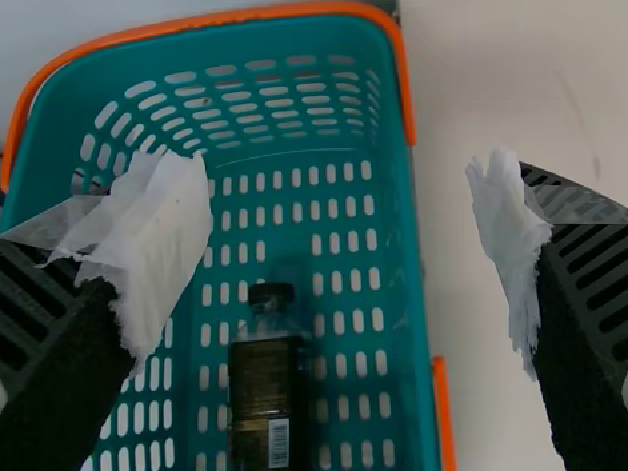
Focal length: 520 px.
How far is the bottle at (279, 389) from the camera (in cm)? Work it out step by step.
Real size ≈ 6.2 cm
Endpoints: (230, 391), (308, 389)
Apparent size = √((308 - 230)² + (391 - 389)²) = 78 px
Depth = focal length × real size / apparent size = 520 × 6.2 / 78 = 41.3 cm
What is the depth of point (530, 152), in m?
0.374
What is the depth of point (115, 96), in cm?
41.9
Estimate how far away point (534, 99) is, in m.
0.388
